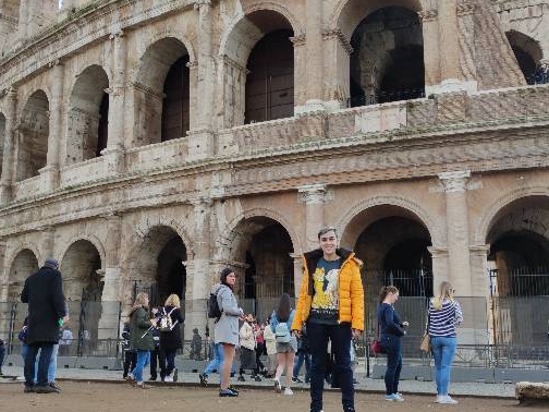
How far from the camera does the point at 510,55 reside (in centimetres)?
1529

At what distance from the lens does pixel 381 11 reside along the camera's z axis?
18176 mm

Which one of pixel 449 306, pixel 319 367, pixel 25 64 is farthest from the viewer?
pixel 25 64

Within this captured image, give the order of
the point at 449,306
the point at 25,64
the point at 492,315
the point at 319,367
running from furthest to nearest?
the point at 25,64 → the point at 492,315 → the point at 449,306 → the point at 319,367

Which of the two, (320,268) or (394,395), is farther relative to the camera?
(394,395)

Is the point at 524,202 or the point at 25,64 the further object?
the point at 25,64

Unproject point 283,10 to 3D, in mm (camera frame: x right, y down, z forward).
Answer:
(220, -4864, 16994)

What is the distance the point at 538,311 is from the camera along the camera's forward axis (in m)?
13.1

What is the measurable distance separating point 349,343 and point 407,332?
8.12m

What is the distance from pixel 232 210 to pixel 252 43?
15.8 feet

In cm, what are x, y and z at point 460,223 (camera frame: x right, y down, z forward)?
(382, 37, 1423)

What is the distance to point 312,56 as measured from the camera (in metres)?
16.1

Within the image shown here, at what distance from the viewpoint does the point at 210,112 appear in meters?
17.1

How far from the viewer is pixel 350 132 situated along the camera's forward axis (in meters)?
15.6

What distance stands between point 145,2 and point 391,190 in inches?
352

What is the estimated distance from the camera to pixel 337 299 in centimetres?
588

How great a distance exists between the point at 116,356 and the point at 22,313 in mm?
6617

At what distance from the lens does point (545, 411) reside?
749cm

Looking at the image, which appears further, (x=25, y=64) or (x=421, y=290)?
(x=25, y=64)

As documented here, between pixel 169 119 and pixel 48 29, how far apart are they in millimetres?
4951

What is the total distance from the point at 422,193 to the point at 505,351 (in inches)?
152

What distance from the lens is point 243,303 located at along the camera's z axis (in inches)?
572

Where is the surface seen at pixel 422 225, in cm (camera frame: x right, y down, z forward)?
(365, 47, 1704)
